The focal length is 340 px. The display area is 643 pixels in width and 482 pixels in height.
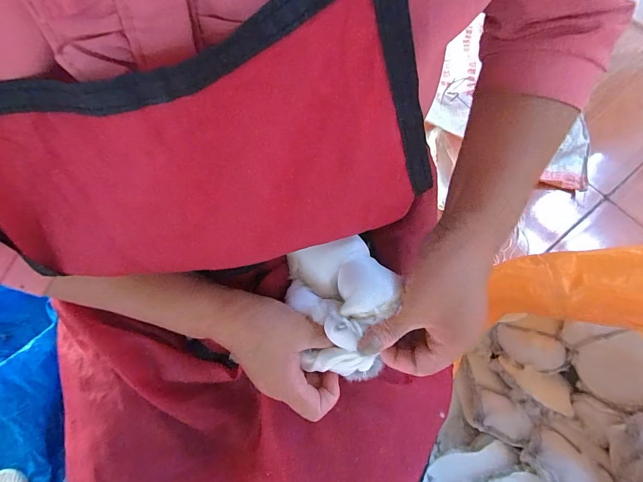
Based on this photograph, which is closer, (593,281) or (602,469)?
(593,281)

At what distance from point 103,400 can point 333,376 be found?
239 millimetres

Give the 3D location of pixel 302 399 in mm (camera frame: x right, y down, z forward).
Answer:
(-15, 127, 269)

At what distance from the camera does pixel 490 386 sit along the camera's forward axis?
61.7cm

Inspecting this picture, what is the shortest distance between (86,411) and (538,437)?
2.092 ft

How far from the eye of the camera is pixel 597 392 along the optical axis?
0.553 meters

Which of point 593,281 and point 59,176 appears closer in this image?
point 59,176

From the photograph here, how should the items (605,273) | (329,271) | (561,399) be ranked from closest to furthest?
(329,271), (605,273), (561,399)

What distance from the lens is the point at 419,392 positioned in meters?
0.355

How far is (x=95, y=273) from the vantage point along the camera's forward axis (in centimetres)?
21.7

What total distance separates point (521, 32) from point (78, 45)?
28.0 centimetres

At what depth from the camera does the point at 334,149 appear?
0.183 metres

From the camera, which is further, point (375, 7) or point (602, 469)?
point (602, 469)

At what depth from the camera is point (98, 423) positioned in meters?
0.334

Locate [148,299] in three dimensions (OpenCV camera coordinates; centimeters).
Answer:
(-14.0, 4.8, 27.2)

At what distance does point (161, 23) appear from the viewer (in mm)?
120

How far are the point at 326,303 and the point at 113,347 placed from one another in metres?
0.216

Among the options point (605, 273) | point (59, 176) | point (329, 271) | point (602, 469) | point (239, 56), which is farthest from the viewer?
point (602, 469)

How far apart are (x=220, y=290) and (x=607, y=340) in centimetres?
64.6

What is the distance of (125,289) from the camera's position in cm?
26.9

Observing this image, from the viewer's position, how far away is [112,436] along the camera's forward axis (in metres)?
0.332

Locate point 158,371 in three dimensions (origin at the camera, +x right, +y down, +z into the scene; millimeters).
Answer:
(-163, 131, 336)

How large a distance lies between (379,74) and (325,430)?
311mm
